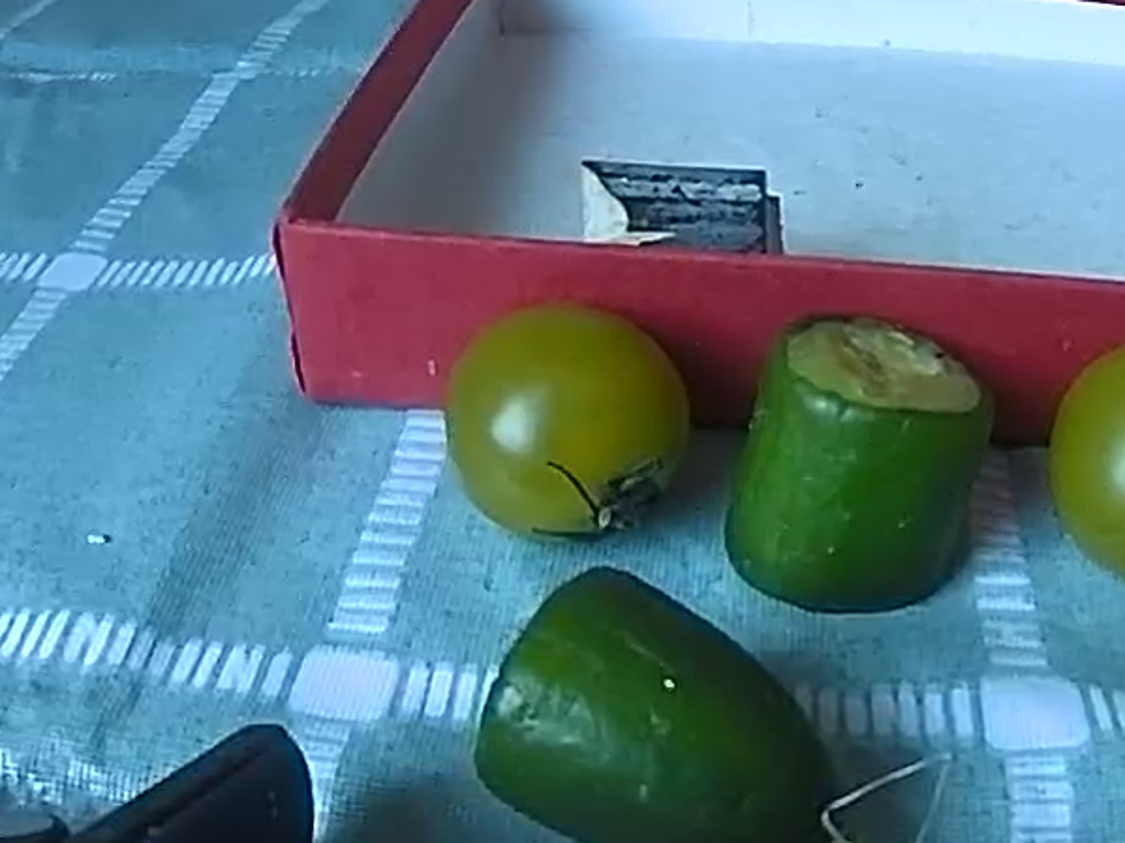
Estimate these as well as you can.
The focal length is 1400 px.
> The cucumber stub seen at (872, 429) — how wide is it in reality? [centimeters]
I'd put it at 3.2 centimeters.
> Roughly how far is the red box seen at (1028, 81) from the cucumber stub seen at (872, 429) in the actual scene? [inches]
7.8 inches
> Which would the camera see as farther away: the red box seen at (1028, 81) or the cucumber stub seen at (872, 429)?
The red box.
